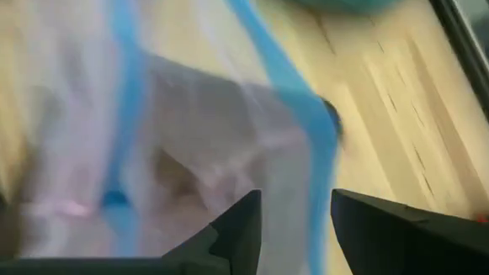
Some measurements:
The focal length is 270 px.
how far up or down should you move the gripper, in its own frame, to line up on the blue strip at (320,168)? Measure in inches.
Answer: down: 4.3
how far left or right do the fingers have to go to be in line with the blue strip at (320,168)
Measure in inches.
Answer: right: 2.5
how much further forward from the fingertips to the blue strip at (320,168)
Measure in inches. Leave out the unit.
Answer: 10.9
